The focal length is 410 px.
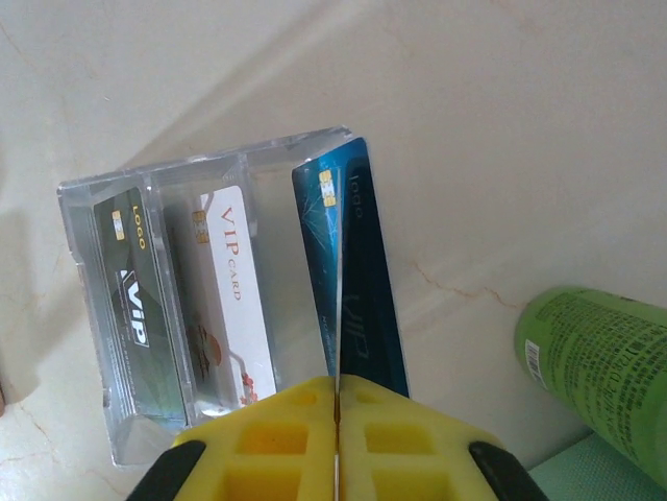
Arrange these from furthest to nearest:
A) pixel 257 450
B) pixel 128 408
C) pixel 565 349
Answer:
1. pixel 128 408
2. pixel 565 349
3. pixel 257 450

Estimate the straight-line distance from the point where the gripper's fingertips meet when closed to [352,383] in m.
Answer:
0.01

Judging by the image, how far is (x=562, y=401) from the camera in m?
0.15

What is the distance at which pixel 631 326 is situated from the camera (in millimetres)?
129

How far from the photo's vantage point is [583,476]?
16.3 cm

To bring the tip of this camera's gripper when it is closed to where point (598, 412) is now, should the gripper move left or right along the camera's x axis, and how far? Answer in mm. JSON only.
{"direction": "right", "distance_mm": 83}

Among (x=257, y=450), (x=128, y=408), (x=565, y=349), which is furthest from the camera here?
(x=128, y=408)

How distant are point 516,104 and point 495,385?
0.413 ft

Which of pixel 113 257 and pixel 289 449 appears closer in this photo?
pixel 289 449

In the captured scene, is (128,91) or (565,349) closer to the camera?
(565,349)

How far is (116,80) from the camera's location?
176 mm

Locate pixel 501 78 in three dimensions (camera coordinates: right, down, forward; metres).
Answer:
(0.074, -0.074, 0.175)

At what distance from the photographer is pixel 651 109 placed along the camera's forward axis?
0.18 m

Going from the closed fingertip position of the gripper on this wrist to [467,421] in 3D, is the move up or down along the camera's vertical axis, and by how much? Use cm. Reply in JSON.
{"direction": "down", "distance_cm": 4.5}

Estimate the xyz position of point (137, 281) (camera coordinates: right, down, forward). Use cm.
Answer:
(-7.2, 1.1, 15.1)

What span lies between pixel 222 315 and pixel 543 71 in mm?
167

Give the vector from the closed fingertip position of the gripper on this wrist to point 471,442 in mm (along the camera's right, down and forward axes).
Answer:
(20, -4, -31)

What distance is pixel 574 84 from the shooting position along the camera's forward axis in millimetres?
175

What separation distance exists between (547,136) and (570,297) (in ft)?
0.23

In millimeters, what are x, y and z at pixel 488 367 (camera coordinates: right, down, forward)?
(72, 54, 187)

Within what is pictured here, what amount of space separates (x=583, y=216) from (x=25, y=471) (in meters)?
0.28

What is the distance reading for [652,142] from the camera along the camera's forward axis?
0.582 ft

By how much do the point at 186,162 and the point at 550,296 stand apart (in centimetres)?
15.6

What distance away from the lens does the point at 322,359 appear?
0.19 metres

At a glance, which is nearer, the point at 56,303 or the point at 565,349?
the point at 565,349

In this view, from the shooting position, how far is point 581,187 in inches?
7.06

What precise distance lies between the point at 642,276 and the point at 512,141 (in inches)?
3.36
